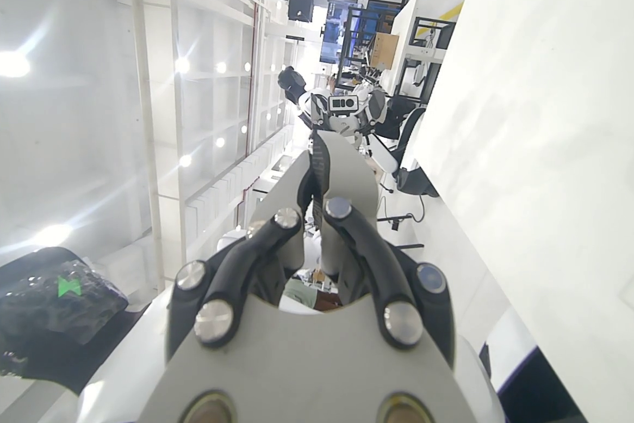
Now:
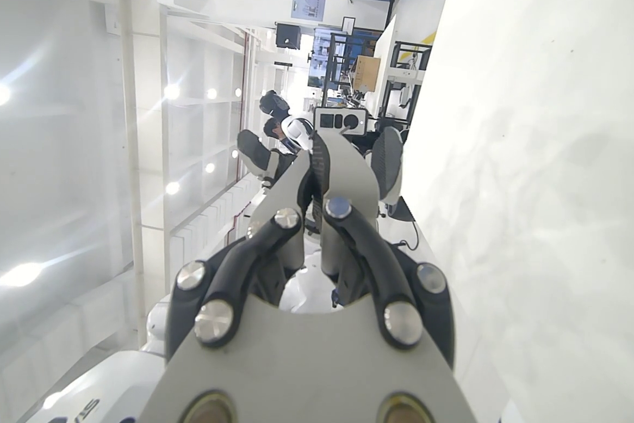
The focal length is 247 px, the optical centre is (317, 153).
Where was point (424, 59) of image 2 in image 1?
[442, 37]
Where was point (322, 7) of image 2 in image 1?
out of view
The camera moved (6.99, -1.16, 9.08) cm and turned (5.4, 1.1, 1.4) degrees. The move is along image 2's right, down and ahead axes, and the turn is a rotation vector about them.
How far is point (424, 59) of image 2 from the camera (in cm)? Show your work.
Same point in image 1: (442, 37)
Lens distortion: small
Without the rotation = (442, 37) rotated by (-5.4, -1.1, -1.4) degrees = (429, 62)
Parallax in x = 429 - 424 = 5 px, too small to triangulate
Depth: about 211.2 cm
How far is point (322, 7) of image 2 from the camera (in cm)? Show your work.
Same point in image 1: out of view, so can't triangulate
Depth: about 395.0 cm
